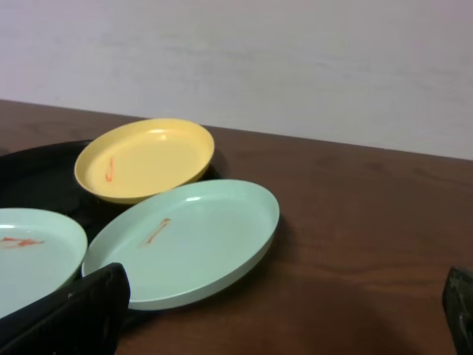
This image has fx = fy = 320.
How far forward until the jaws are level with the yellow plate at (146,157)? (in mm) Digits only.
350
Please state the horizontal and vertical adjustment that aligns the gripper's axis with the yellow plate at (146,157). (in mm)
left by 195, down by 92
